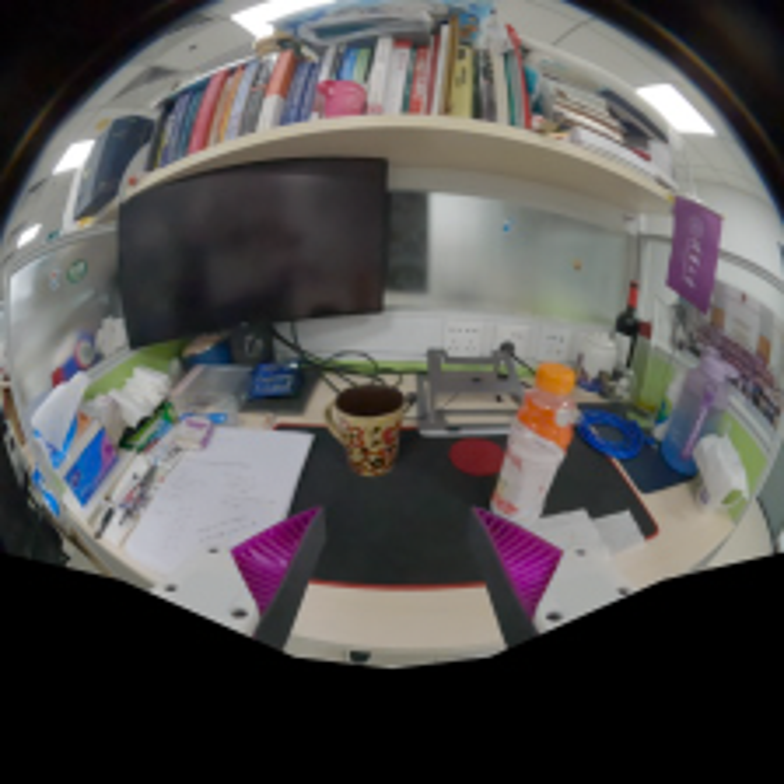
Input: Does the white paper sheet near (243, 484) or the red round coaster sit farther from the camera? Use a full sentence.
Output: Looking at the white paper sheet near (243, 484) and the red round coaster, the one further back is the red round coaster.
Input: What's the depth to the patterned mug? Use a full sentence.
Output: In camera coordinates, the patterned mug has a depth of 354 millimeters.
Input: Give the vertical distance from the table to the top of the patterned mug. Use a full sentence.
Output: The top of the patterned mug is 109 millimeters above the table.
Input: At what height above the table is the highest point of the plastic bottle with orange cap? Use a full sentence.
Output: The top of the plastic bottle with orange cap is 204 millimeters above the table.
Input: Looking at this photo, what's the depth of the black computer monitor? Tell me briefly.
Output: The depth of the black computer monitor is 449 millimeters.
